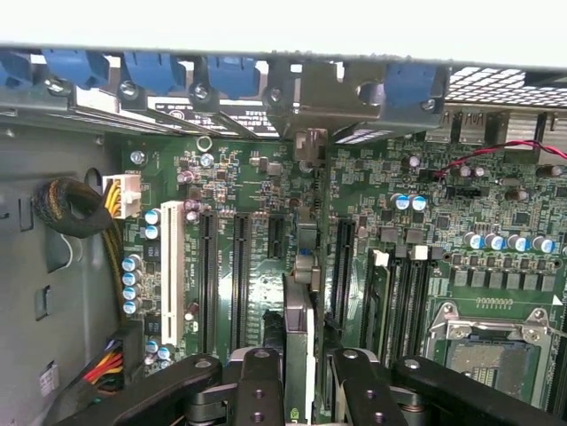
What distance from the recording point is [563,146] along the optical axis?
17.1 cm

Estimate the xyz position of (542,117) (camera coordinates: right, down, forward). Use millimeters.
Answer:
(127, -49, 169)

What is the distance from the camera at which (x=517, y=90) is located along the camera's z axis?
5.25 inches

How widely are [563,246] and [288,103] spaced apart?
0.207m

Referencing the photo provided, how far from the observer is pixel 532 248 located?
20.7 cm

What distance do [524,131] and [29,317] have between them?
248 mm

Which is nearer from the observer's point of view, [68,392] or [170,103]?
[170,103]

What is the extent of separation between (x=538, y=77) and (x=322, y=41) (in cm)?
5.2

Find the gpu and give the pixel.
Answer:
[299,334]

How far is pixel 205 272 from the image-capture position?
21.5 centimetres

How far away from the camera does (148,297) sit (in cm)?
21.9

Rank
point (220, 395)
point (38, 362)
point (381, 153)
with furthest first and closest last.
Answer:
1. point (381, 153)
2. point (38, 362)
3. point (220, 395)

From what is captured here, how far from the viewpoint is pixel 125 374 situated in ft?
0.666

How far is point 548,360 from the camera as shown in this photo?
8.58 inches

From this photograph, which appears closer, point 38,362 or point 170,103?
point 170,103

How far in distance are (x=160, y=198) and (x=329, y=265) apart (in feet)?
0.358

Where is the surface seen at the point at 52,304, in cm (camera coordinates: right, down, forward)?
(-11.1, 4.2, 16.6)

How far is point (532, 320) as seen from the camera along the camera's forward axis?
0.214 metres
